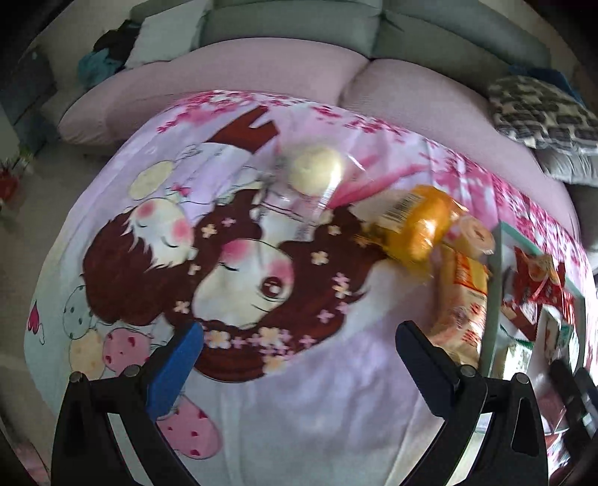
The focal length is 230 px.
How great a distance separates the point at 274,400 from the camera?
0.486ft

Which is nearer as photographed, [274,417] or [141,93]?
[274,417]

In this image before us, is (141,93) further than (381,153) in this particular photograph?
Yes

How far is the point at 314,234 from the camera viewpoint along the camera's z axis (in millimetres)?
205

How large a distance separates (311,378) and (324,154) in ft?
0.621

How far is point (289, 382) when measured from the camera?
0.155 metres

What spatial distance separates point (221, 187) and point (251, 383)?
0.186 metres

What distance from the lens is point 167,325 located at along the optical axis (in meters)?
0.168

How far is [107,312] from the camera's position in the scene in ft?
0.529

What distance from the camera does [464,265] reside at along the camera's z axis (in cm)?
15.4

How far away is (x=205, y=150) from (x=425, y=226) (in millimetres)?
250

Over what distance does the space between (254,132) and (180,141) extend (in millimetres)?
105

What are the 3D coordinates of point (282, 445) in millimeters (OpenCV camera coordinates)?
(-12, 144, 132)

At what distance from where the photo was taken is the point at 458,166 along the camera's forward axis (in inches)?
10.29

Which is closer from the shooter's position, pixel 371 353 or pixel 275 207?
pixel 371 353

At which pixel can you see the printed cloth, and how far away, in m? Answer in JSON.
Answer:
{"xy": [239, 262], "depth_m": 0.194}

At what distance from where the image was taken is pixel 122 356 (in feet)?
0.493

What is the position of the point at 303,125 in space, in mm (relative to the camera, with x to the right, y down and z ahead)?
(7, -175, 270)
